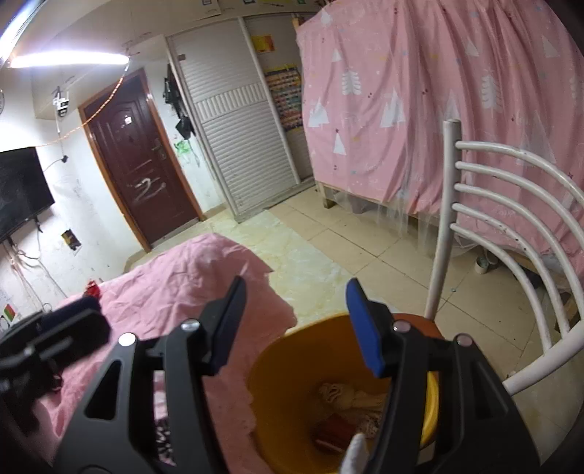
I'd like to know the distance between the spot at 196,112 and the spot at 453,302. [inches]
87.4

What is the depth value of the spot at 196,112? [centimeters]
160.1

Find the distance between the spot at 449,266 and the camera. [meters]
0.969

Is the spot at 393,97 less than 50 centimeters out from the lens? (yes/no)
No

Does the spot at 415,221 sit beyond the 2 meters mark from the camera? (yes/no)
No

